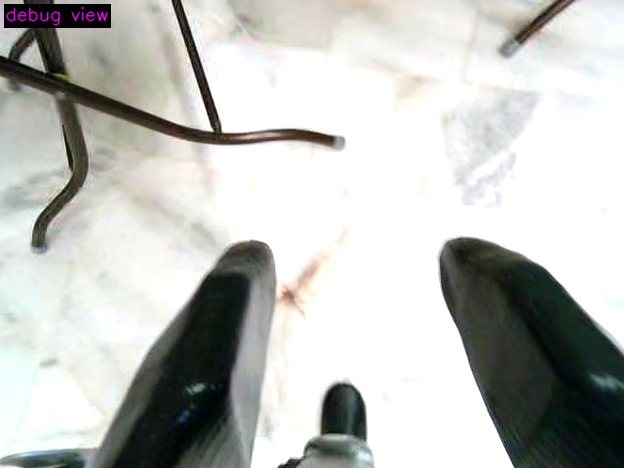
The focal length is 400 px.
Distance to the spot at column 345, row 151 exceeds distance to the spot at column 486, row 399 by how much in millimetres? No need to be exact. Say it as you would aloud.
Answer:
Six hundred ninety-seven millimetres.
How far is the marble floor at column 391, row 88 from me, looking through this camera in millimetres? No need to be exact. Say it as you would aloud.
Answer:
Eight hundred twenty-one millimetres.
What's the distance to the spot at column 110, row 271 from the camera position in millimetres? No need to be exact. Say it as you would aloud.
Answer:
Eight hundred seven millimetres.
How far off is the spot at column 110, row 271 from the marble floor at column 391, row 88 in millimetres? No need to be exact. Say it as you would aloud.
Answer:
Six hundred ninety-six millimetres.
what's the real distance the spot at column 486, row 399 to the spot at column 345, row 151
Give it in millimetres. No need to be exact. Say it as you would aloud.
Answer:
Seven hundred twenty-four millimetres.
